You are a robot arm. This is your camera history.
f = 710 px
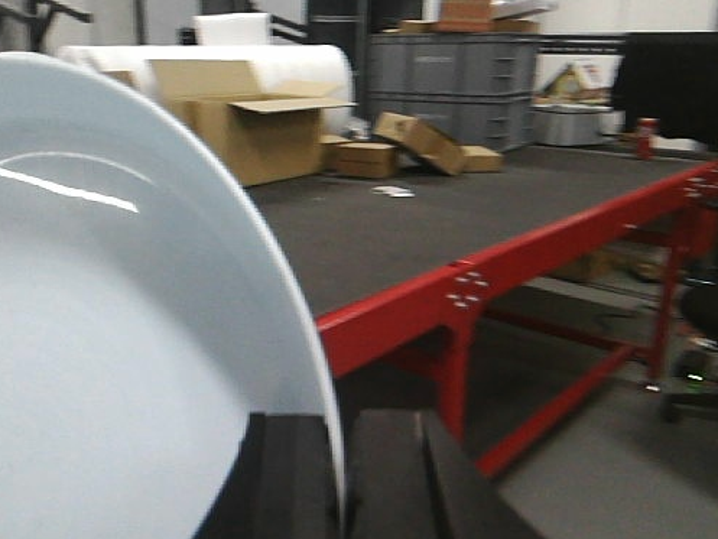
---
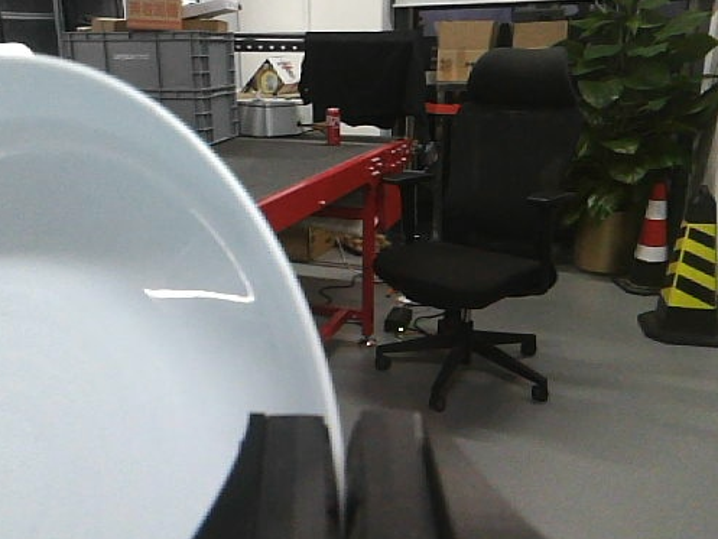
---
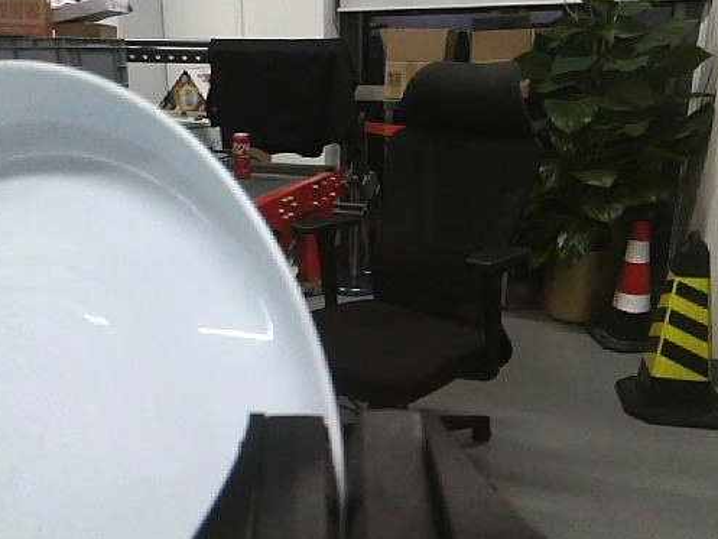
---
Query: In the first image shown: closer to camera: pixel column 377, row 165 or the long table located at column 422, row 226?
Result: The long table located at column 422, row 226 is closest.
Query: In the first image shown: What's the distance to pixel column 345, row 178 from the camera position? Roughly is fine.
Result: 2.2 meters from the camera.
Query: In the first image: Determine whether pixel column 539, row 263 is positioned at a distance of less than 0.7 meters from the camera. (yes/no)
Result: No.
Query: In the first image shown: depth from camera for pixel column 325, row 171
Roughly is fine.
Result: Looks like 2.3 meters.
